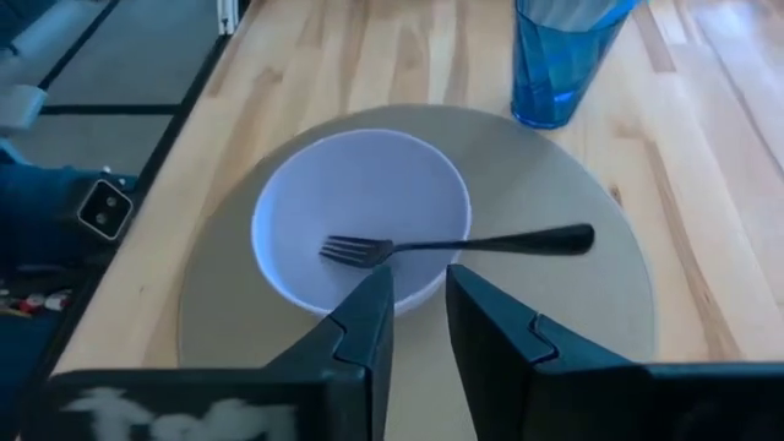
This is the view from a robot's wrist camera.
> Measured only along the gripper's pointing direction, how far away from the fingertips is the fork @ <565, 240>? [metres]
0.085 metres
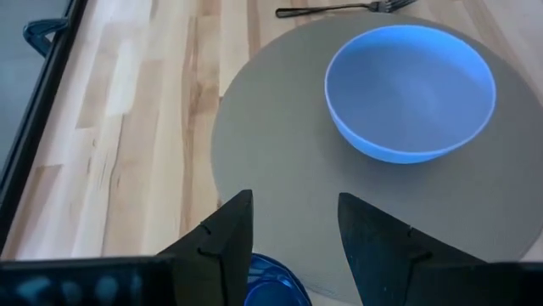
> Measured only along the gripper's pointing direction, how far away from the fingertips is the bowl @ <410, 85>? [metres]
0.232 metres
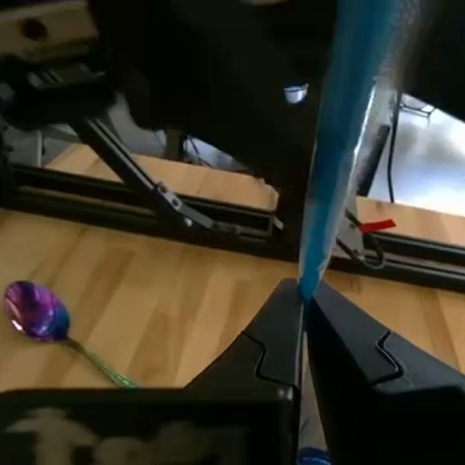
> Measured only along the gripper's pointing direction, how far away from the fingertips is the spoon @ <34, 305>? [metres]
0.220 metres
